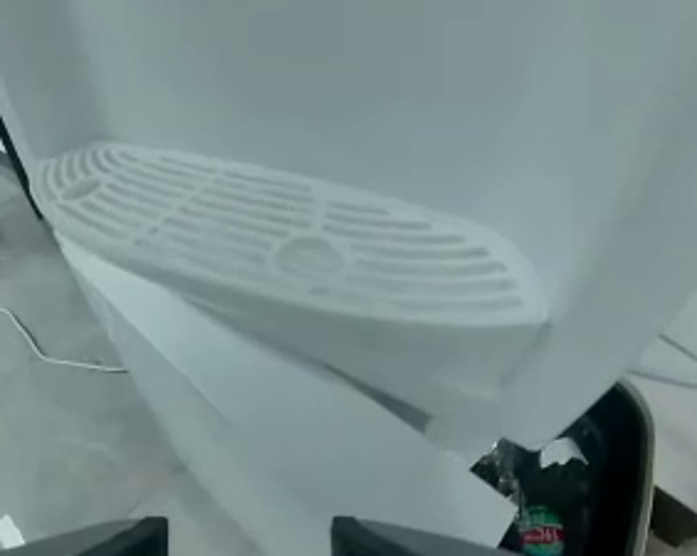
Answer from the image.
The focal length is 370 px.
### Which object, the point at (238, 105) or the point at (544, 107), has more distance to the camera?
point at (238, 105)

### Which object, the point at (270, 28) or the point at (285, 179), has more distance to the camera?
point at (285, 179)

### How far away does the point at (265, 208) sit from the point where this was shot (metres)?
0.116

